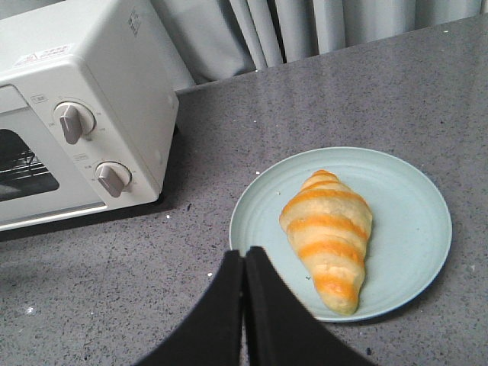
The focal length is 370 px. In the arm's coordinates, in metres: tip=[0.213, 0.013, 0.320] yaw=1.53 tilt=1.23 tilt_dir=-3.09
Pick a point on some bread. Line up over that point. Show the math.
Bread: pixel (325, 221)
Spot straight below the gripper: below the picture
Offset right in the picture ≈ 0.027 m
Offset up in the picture ≈ 0.150 m
Picture right, in the arm's axes = (cos(yaw), sin(yaw)) = (cos(1.53), sin(1.53)) = (0.041, 0.999)
Picture up, in the arm's axes = (-sin(yaw), cos(yaw)) = (-0.999, 0.041)
Move = offset right × picture right + offset up × picture up = 0.027 × (0.041, 0.999) + 0.150 × (-0.999, 0.041) = (-0.149, 0.033) m
Goal = tip + move = (0.213, 0.013) + (-0.149, 0.033) = (0.064, 0.046) m
Length of the move = √((-0.149)² + 0.033²) = 0.153 m
Lined up before moving (within 0.02 m)? 0.153 ≥ 0.02, so no
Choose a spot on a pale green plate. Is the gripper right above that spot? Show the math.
Pale green plate: pixel (412, 228)
Spot straight below the gripper: below the picture
Offset right in the picture ≈ 0.102 m
Offset up in the picture ≈ 0.159 m
Picture right, in the arm's axes = (cos(yaw), sin(yaw)) = (cos(1.53), sin(1.53)) = (0.041, 0.999)
Picture up, in the arm's axes = (-sin(yaw), cos(yaw)) = (-0.999, 0.041)
Move = offset right × picture right + offset up × picture up = 0.102 × (0.041, 0.999) + 0.159 × (-0.999, 0.041) = (-0.155, 0.108) m
Goal = tip + move = (0.213, 0.013) + (-0.155, 0.108) = (0.058, 0.121) m
Length of the move = √((-0.155)² + 0.108²) = 0.189 m
Lined up (within 0.02 m)? 0.189 ≥ 0.02, so no
